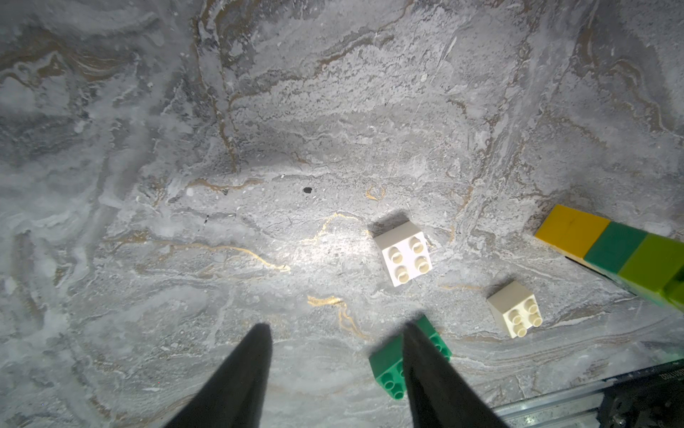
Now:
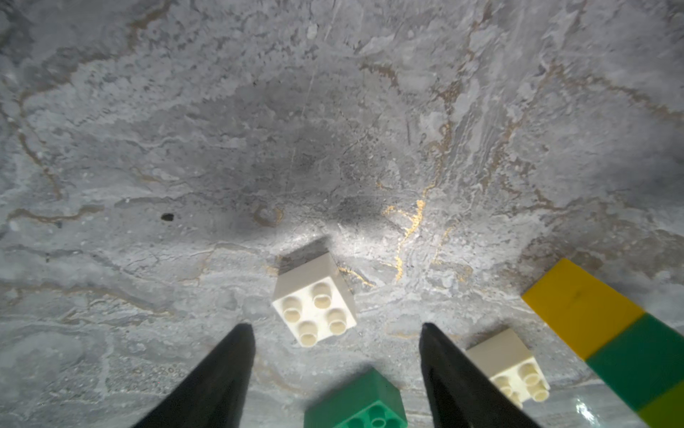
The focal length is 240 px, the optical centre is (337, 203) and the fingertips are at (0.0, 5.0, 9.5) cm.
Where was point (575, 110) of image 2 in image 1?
[555, 136]
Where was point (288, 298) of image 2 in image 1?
[392, 248]
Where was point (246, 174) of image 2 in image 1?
[367, 162]
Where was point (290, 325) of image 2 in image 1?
[392, 268]
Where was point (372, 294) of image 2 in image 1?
[432, 253]
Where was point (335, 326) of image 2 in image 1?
[422, 267]
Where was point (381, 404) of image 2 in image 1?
[437, 336]
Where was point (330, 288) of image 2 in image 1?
[420, 241]
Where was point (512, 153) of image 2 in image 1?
[523, 159]
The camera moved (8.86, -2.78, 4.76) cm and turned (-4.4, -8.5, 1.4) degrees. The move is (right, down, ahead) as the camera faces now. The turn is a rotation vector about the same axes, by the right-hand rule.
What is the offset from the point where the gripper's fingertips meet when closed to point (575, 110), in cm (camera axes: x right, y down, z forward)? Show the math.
In image 1: (555, 136)
Lens distortion: small
Corrected for the turn = (555, 136) rotated by (4.4, 8.5, -1.4) degrees = (637, 95)
Parallax in x = 637 - 575 = 62 px
Pixels from centre = 637 - 337 = 300 px
Depth = (focal length · move right - pixels from centre · move ahead) / parallax = (240 · 8.86 - 300 · 4.76) / 62 = (2126.4 - 1428) / 62 = 698.4 / 62 = 11.3 cm
Right of the camera ≈ 11.3 cm
Down from the camera ≈ -4.1 cm
Offset = (right, down, depth) - fingertips = (11.3, -4.1, 11.3) - (0.0, 5.0, 9.5) = (11.3, -9.1, 1.8) cm
Would closing now pinch that exact spot? no
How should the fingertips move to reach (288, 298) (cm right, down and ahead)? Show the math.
In image 1: (392, 248)
Lens distortion: small
Corrected for the turn = (392, 248) rotated by (4.4, 8.5, -1.4) degrees = (431, 229)
Parallax in x = 431 - 288 = 143 px
Pixels from centre = 431 - 337 = 94 px
Depth = (focal length · move right - pixels from centre · move ahead) / parallax = (240 · 8.86 - 94 · 4.76) / 143 = (2126.4 - 447.44) / 143 = 1678.96 / 143 = 11.7 cm
Right of the camera ≈ -2.4 cm
Down from the camera ≈ 4.3 cm
Offset = (right, down, depth) - fingertips = (-2.4, 4.3, 11.7) - (0.0, 5.0, 9.5) = (-2.4, -0.7, 2.2) cm
Would closing now pinch that exact spot? no
